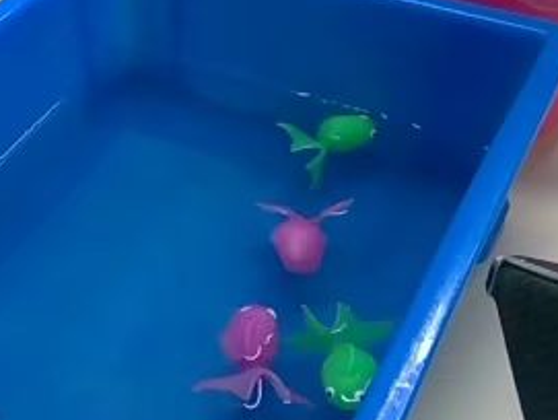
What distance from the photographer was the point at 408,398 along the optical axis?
0.19 metres

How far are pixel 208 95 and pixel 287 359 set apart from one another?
15.1 cm

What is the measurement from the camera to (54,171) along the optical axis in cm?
33.0

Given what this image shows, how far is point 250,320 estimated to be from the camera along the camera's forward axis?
0.25 m

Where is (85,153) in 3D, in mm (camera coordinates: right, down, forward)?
(-83, -25, 344)

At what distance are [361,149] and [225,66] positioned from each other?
70 millimetres

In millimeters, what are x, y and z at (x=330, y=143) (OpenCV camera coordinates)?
(19, -27, 337)

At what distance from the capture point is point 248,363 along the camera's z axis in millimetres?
252

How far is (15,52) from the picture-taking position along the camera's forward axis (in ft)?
1.03

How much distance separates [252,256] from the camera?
0.995ft

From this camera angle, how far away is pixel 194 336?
0.887 ft

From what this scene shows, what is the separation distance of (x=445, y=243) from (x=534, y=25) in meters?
0.12

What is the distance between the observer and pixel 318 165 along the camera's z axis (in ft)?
1.11

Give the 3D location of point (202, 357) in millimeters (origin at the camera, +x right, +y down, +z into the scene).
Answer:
(-26, 48, 263)

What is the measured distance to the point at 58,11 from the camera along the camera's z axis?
1.087 feet
